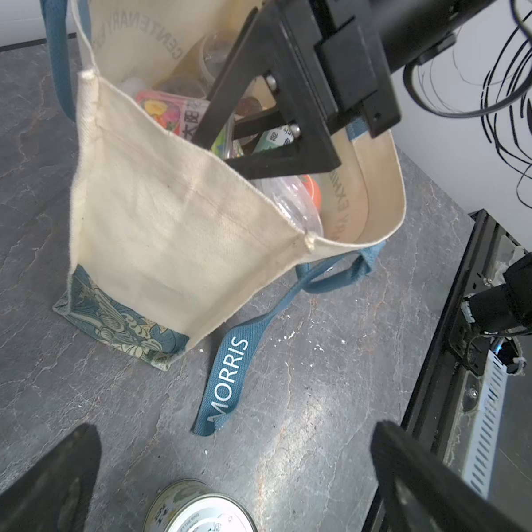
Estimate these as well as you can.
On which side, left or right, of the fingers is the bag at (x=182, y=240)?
left

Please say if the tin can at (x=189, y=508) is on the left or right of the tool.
left

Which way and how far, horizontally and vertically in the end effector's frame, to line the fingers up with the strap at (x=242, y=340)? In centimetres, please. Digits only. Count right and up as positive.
[1, -12]

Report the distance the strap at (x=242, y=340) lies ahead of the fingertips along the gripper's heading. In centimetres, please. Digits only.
19

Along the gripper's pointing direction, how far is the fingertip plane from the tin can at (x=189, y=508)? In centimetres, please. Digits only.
5

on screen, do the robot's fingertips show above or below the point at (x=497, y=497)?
above

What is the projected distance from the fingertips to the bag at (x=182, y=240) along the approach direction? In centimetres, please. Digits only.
9

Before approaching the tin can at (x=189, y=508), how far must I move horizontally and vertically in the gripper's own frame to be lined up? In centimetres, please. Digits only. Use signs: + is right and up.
[-3, -14]

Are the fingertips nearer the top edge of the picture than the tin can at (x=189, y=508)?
yes

